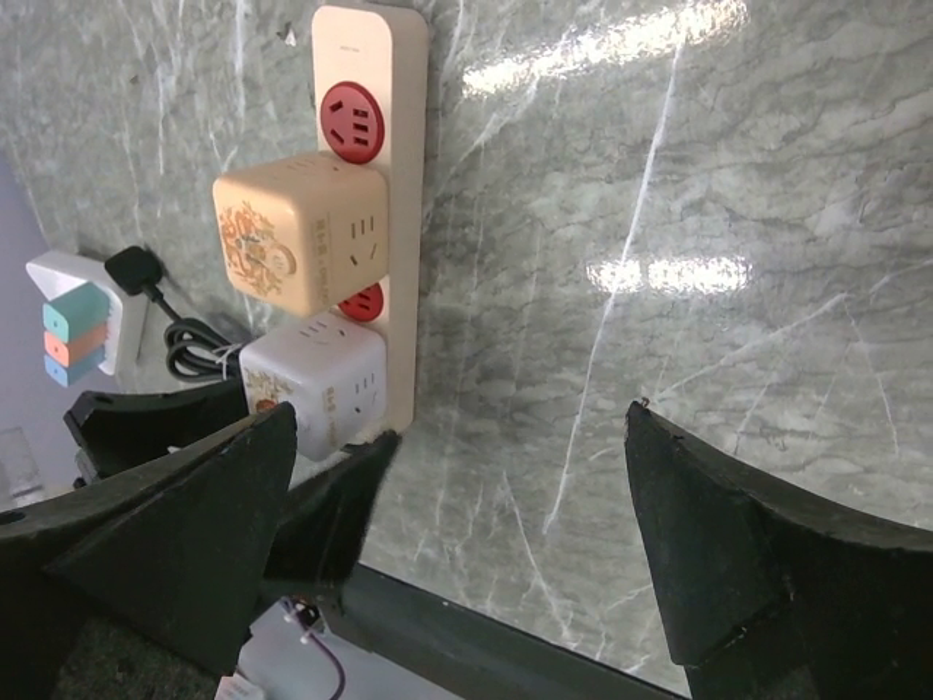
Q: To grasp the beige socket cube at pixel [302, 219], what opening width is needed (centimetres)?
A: roughly 7.8 centimetres
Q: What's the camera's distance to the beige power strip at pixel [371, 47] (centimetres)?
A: roughly 24.9 centimetres
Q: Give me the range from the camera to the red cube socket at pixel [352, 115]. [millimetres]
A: roughly 267 millimetres
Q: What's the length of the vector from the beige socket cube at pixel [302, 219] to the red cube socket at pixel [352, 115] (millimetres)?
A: roughly 67 millimetres
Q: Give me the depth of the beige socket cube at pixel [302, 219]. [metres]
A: roughly 0.234 metres
